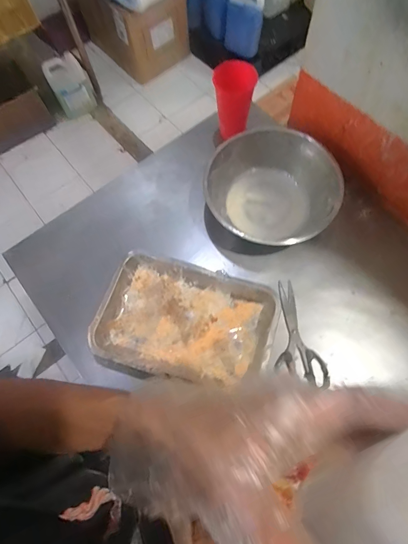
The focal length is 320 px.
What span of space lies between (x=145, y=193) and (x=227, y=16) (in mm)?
1630

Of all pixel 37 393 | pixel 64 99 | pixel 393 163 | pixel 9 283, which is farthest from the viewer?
pixel 64 99

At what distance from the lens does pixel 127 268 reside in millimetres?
617

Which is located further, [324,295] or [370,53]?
[324,295]

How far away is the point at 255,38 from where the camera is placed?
1.89m

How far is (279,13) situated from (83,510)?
262.6cm

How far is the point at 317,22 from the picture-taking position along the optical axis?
537 millimetres

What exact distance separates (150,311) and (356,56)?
54.7 cm

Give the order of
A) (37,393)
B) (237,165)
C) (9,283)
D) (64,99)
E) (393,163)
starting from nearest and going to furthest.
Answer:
(37,393) < (393,163) < (237,165) < (9,283) < (64,99)

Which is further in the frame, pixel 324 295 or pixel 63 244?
pixel 63 244

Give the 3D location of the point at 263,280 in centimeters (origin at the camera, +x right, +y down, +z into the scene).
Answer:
(11.5, 1.6, 62.2)

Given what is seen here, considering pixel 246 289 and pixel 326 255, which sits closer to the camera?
pixel 246 289

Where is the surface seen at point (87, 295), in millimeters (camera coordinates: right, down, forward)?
(-263, 52, 732)

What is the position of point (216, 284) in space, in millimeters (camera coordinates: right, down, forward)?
(23, 24, 606)

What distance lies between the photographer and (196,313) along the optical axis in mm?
602

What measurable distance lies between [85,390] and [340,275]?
52.5 cm

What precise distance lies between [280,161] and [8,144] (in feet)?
5.88

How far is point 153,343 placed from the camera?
0.58 metres

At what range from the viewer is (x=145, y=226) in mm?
691

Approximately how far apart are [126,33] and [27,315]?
168.5 centimetres

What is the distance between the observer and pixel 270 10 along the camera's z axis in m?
2.03

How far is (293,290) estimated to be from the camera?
621 millimetres

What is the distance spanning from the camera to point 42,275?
2.276 ft
